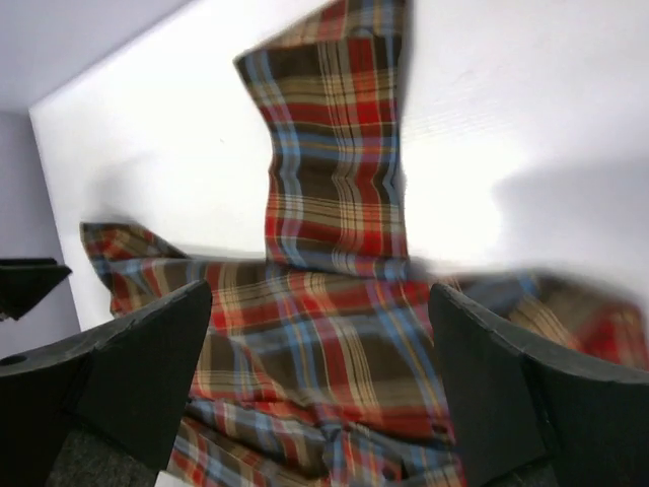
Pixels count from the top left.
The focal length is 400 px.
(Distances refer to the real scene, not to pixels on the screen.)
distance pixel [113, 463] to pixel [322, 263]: 27.9 centimetres
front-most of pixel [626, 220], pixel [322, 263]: pixel [626, 220]
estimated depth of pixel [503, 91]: 26.6 centimetres
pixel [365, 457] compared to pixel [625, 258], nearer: pixel [625, 258]
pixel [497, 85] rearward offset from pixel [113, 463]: 18.3 centimetres
